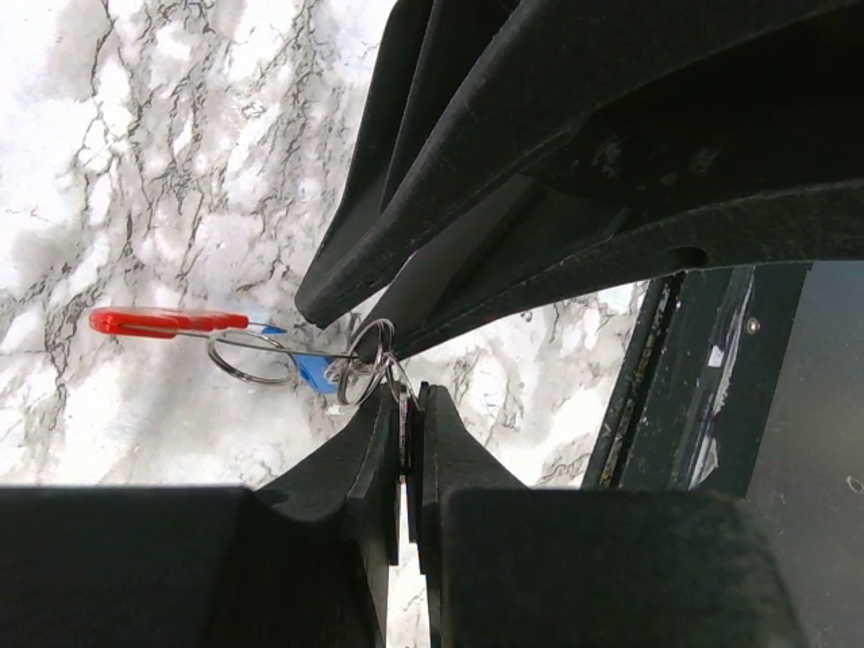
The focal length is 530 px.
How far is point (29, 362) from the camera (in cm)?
23.2
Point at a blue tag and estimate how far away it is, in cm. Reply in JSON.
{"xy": [311, 365], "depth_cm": 27.5}
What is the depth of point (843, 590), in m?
0.46
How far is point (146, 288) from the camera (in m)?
0.25
